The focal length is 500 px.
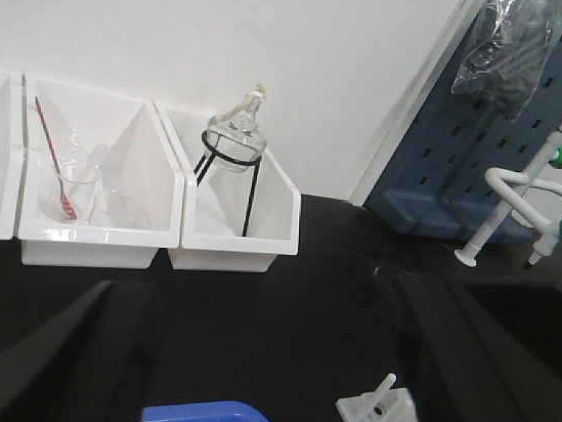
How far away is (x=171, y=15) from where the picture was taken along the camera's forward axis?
0.618m

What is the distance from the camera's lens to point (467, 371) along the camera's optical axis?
0.279ft

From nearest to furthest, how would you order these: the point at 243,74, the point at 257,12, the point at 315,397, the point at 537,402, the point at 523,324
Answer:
the point at 537,402
the point at 315,397
the point at 257,12
the point at 243,74
the point at 523,324

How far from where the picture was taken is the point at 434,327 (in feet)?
0.303

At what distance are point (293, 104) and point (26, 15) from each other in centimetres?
37.9

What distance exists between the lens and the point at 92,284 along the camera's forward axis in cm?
53.1

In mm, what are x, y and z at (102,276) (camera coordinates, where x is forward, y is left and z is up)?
(545, 190, -69)

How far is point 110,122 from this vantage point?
0.659m

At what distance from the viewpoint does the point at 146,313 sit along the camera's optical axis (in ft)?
0.333

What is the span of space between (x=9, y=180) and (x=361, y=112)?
55.8cm

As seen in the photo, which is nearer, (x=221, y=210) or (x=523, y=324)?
(x=221, y=210)

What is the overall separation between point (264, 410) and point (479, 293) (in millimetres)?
562

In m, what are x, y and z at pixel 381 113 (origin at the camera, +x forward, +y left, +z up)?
(0.859, -0.172, 0.168)

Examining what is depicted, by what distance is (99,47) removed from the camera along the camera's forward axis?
24.00 inches

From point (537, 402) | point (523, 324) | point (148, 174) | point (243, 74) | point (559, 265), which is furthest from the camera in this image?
point (559, 265)

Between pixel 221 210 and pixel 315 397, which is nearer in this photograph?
pixel 315 397

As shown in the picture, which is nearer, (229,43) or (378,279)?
(229,43)

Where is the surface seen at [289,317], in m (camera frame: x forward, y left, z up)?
(0.619, -0.010, -0.128)

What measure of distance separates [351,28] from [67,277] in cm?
51.0

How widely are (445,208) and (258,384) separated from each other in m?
0.626

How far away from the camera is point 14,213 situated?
1.504 feet

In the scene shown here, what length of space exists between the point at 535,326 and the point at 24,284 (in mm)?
810

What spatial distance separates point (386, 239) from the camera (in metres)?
0.896
